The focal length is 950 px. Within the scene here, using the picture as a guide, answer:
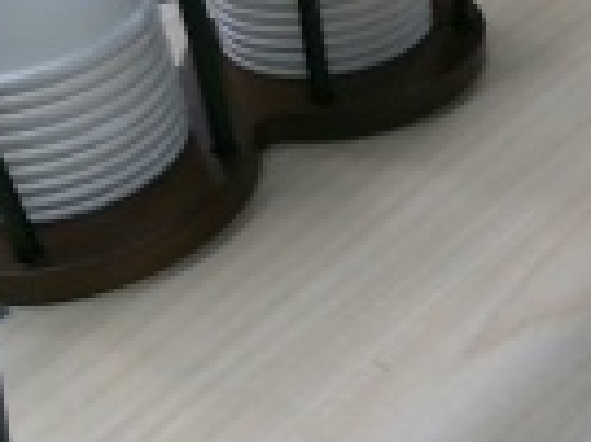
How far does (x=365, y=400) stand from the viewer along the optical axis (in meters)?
0.21

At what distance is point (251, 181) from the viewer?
0.930 feet

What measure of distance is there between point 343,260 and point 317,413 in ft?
0.18

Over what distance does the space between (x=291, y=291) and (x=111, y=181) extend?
0.197 feet

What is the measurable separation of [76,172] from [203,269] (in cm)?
4.2

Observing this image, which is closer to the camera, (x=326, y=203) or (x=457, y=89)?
(x=326, y=203)

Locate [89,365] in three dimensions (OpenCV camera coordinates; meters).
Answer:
(-0.050, 0.035, 0.236)

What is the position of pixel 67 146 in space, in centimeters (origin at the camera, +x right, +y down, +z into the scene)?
(-5.9, -1.9, 25.5)

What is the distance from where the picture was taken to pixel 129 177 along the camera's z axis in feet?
0.88

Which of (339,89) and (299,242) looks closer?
(299,242)

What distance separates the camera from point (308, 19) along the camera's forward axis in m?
0.28

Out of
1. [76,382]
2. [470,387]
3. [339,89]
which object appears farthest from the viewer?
[339,89]

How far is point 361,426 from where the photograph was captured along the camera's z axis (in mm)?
205

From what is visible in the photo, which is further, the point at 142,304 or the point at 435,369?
the point at 142,304

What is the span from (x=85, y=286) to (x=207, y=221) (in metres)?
0.04

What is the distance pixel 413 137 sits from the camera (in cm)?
29.6

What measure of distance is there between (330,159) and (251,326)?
0.07m

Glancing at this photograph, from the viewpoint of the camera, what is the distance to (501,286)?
0.766 feet

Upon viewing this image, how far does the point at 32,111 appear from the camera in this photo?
0.25 meters

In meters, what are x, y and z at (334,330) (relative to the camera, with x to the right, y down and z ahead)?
(0.010, 0.027, 0.231)

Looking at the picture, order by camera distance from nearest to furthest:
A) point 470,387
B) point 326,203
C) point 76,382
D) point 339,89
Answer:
point 470,387 → point 76,382 → point 326,203 → point 339,89

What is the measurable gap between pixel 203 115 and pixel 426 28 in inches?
3.27

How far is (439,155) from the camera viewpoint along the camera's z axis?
0.29 metres
